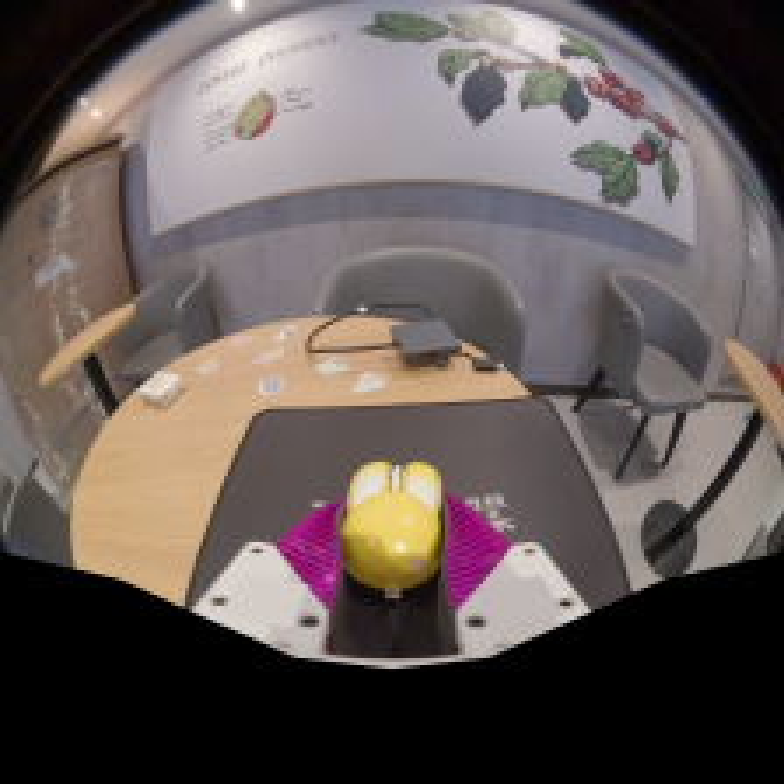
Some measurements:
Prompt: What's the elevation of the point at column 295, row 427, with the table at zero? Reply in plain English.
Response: Measured up from the table, the point at column 295, row 427 is at 0.0 cm.

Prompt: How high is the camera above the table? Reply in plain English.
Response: The lens's height over the table is 18.6 cm.

